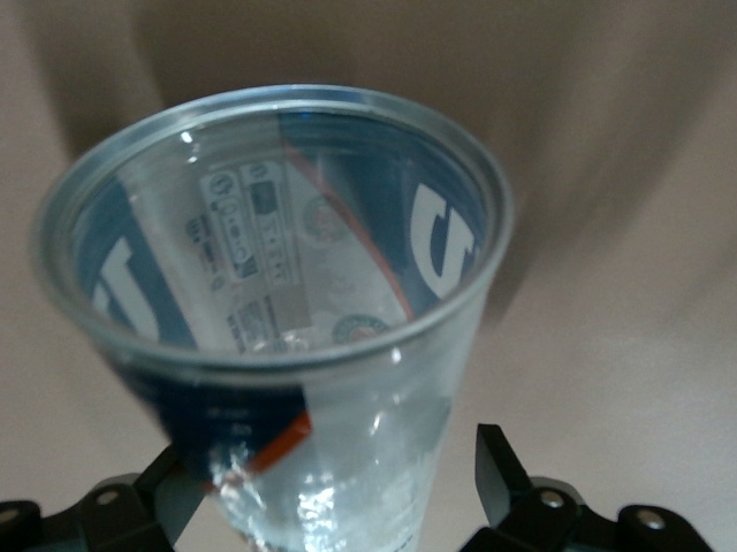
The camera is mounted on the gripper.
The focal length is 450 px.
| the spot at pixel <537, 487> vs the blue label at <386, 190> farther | The blue label at <386, 190>. |
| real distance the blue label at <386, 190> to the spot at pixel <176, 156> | 58 mm. |
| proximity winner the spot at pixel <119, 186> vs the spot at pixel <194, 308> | The spot at pixel <119, 186>. |
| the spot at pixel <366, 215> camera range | 139 mm. |
